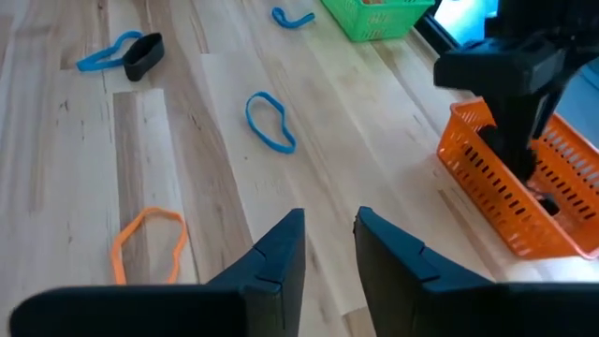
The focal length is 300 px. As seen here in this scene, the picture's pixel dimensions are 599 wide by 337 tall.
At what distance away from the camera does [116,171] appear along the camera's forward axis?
24.1 centimetres

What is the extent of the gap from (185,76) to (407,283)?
12.35 inches

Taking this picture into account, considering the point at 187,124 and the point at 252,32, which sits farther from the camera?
the point at 252,32

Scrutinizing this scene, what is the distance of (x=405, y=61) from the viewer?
0.401 metres

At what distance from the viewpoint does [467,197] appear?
29.0cm

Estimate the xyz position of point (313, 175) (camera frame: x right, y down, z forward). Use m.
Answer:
(0.007, 0.007, 0.273)

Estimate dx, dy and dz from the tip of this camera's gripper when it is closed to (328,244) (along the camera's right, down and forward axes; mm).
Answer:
(8, 42, 130)

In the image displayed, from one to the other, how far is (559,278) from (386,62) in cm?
29.1

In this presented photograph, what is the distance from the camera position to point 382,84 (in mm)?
365

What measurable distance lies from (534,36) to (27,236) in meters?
0.345

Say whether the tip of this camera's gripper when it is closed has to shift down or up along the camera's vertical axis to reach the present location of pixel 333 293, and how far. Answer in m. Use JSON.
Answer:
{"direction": "down", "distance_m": 0.072}

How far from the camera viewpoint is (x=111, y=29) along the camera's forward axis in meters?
0.335

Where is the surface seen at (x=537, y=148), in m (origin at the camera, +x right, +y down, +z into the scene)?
(0.237, -0.020, 0.308)

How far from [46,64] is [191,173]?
192 millimetres

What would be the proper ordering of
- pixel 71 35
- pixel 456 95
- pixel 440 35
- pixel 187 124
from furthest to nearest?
pixel 440 35 → pixel 456 95 → pixel 71 35 → pixel 187 124

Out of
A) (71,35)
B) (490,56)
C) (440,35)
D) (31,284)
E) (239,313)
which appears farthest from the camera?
(440,35)

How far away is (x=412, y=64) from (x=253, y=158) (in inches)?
10.29

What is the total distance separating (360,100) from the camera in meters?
0.341

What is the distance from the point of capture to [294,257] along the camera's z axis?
6.9 centimetres

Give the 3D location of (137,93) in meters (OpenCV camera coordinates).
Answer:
(-0.162, -0.072, 0.290)

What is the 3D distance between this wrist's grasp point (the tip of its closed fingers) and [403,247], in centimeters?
3.8

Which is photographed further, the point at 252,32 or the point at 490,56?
the point at 252,32

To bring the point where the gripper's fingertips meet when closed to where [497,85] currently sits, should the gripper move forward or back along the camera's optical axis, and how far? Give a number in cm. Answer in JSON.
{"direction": "forward", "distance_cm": 5.8}

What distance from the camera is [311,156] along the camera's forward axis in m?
0.284

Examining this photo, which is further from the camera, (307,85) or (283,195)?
(307,85)

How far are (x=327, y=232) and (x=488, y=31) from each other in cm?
19.1

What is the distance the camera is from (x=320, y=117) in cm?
31.5
